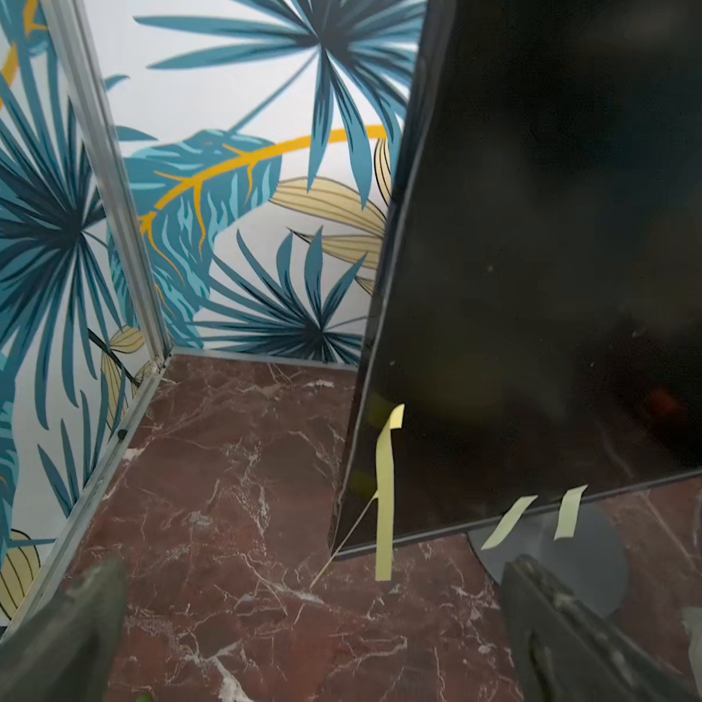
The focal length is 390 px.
The Euclidean distance from the gripper fingertips to the pale green sticky note at (x=568, y=508) is 0.367 metres.
Measured left/right from the fingertips, the pale yellow sticky note at (x=526, y=501) sits 0.183 metres right.
The gripper's remaining advance to be level with the pale yellow sticky note at (x=526, y=501) is 0.183 metres.
